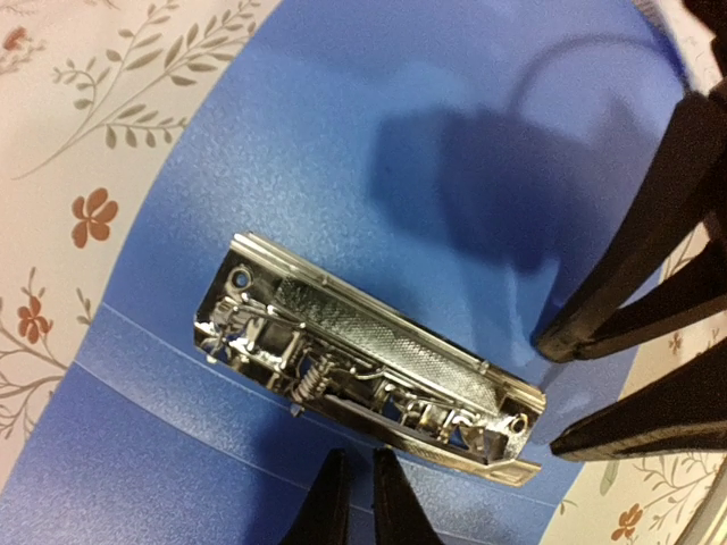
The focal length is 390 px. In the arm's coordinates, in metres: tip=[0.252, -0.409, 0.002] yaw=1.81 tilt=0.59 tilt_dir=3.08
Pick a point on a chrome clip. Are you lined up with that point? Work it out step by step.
Chrome clip: pixel (324, 345)
Spot straight below the gripper: (358, 461)
Gap right in the image ≈ -0.011 m
Gap up in the image ≈ 0.032 m
Image right, in the arm's axes = (cos(yaw), sin(yaw)) = (cos(1.81), sin(1.81)) = (-0.237, 0.972)
Image up, in the arm's axes = (-sin(yaw), cos(yaw)) = (-0.972, -0.237)
Move = gap right · image right + gap up · image up = -0.011 · (-0.237, 0.972) + 0.032 · (-0.972, -0.237) = (-0.028, -0.018) m
New position = tip + move = (0.252, -0.409) + (-0.028, -0.018) = (0.224, -0.427) m
Length of the move = √((-0.028)² + (-0.018)²) = 0.033 m
Lined up (within 0.02 m)? 0.033 ≥ 0.02, so no
